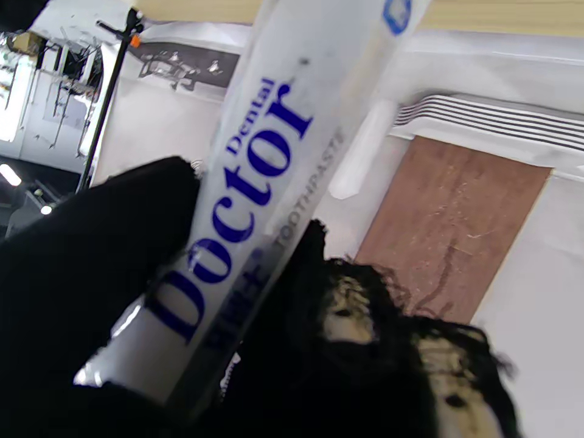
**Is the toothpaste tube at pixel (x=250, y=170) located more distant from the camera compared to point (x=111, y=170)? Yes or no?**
no

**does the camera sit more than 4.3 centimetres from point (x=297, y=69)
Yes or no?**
yes

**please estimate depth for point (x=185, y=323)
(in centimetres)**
7.0 centimetres

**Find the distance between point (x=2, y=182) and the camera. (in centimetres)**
385.3 centimetres

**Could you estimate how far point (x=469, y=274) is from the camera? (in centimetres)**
44.6 centimetres

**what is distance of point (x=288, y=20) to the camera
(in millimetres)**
67 millimetres

